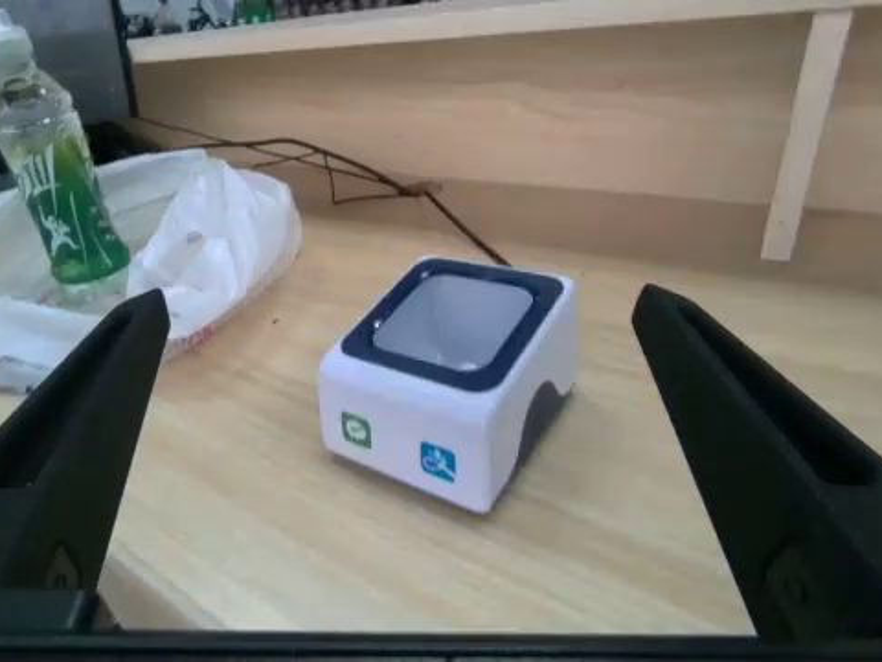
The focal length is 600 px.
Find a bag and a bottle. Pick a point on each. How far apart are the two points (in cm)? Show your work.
Bag: at (203, 214), depth ≈ 51.1 cm
Bottle: at (30, 118), depth ≈ 47.1 cm
Offset in the image plane ≈ 14.3 cm
Depth offset = 51.1 - 47.1 = 4.0 cm
Straight-line distance = sqrt(offset in the image plane^2 + depth offset^2) = sqrt(14.3^2 + 4.0^2) = 14.8 cm
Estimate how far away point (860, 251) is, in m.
0.405
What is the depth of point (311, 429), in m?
0.347
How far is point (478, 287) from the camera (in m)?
0.320
